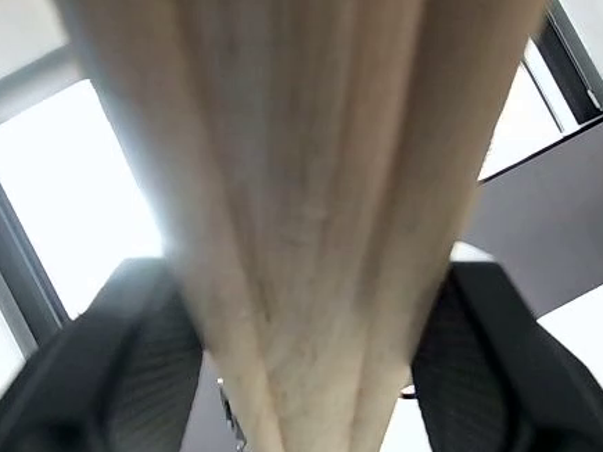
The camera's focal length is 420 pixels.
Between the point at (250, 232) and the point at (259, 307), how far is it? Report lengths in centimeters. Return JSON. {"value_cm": 1.7}
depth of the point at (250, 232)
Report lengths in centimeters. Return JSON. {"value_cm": 6.1}
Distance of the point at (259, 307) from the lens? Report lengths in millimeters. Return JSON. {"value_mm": 72}
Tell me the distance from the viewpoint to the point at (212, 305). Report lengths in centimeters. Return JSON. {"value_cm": 7.2}
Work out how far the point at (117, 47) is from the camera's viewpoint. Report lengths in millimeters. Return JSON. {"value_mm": 45}
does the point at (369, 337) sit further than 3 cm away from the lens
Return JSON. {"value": true}
